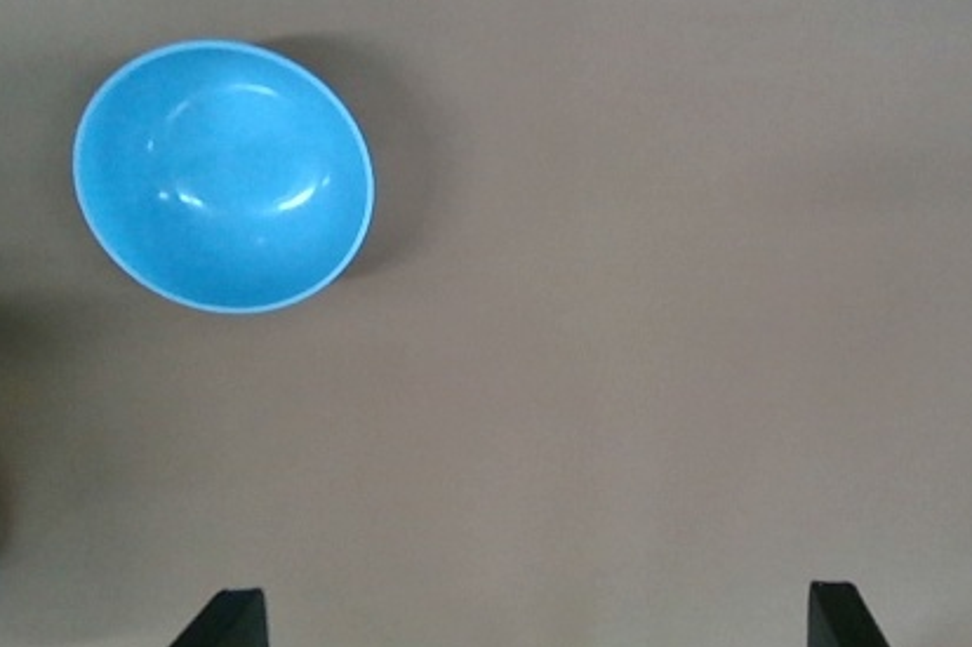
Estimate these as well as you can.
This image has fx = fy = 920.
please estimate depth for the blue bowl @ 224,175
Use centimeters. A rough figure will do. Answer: ~47 cm
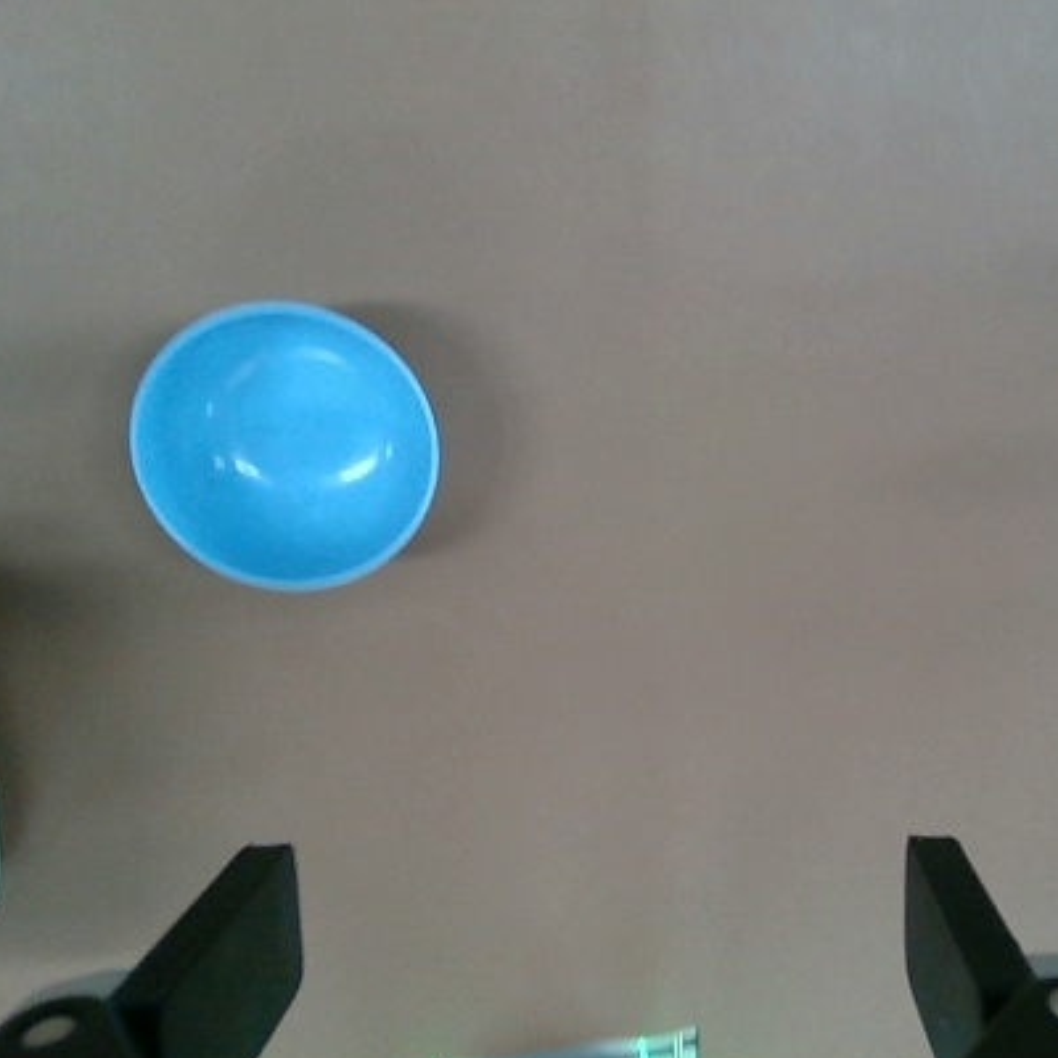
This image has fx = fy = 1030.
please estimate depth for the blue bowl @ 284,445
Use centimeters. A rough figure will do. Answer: ~51 cm
